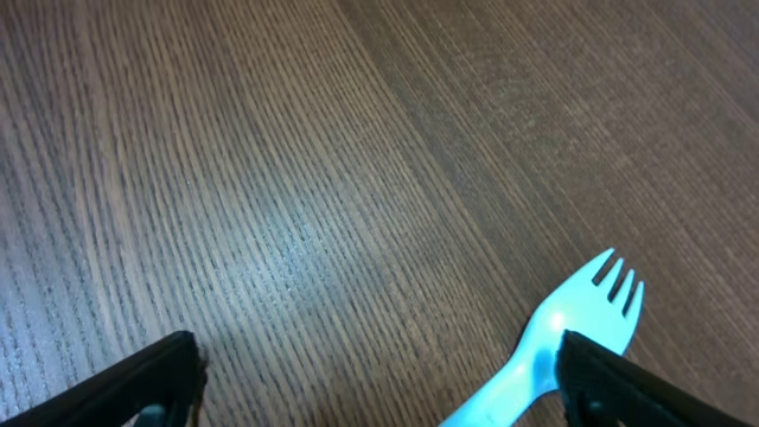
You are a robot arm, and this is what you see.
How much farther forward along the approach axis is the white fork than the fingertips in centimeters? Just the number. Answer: 2.7
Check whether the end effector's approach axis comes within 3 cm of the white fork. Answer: no
